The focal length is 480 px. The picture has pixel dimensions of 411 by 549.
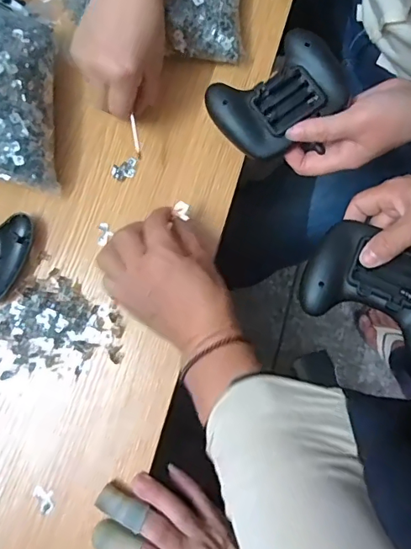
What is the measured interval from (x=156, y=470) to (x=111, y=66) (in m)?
0.358

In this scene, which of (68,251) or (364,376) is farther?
(364,376)

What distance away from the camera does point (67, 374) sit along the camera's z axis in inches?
18.51

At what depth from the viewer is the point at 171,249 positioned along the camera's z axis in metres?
0.380

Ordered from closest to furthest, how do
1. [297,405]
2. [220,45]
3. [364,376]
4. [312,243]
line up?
[297,405]
[220,45]
[312,243]
[364,376]

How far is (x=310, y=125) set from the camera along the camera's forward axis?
392 millimetres

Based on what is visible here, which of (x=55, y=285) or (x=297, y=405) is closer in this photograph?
(x=297, y=405)

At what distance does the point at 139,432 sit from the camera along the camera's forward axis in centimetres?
46.3

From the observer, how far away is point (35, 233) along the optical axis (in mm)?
486

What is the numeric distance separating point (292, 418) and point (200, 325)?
0.093 meters

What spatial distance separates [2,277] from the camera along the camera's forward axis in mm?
477

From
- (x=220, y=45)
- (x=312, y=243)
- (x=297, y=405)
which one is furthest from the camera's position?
(x=312, y=243)

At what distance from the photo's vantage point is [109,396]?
1.525 ft

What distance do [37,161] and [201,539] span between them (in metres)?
0.367

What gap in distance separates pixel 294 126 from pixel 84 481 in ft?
1.191

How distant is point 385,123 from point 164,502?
0.374 metres

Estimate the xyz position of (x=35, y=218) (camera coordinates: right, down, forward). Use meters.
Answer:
(-0.169, -0.059, 0.483)

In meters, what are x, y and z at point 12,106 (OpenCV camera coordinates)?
(-0.176, -0.154, 0.422)

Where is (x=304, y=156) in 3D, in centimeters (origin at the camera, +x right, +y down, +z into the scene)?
(9.2, -11.1, 42.4)

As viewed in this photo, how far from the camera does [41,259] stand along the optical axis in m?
0.482

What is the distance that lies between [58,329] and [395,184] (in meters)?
0.332

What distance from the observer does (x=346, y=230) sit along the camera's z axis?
407mm

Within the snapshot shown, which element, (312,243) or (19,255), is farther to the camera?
(312,243)
